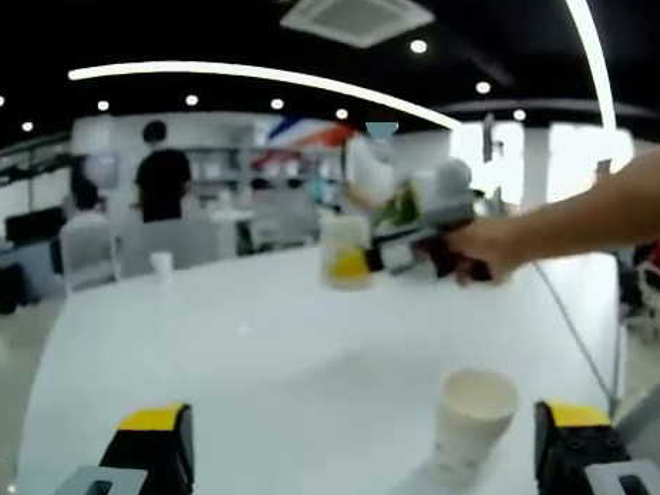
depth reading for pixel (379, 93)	4.41 m
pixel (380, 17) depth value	1.93 m
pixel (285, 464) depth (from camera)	0.25 m
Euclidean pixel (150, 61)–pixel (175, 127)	1.92 m
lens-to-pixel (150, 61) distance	2.53 m
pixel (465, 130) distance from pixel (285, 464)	6.63 m
